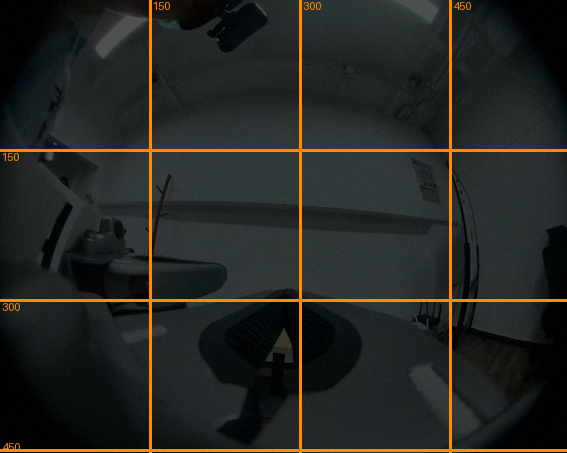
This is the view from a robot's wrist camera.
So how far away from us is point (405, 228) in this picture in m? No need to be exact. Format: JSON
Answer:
{"result_m": 1.09}
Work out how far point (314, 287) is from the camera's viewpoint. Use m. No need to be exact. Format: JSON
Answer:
{"result_m": 1.00}
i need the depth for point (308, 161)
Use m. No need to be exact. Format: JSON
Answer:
{"result_m": 1.10}
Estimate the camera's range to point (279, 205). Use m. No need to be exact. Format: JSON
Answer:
{"result_m": 1.06}
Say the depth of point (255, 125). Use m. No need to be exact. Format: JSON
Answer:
{"result_m": 1.24}
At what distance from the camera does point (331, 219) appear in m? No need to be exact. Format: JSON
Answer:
{"result_m": 1.13}
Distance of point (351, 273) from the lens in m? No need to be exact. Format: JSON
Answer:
{"result_m": 1.01}
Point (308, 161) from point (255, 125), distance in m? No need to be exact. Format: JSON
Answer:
{"result_m": 0.75}
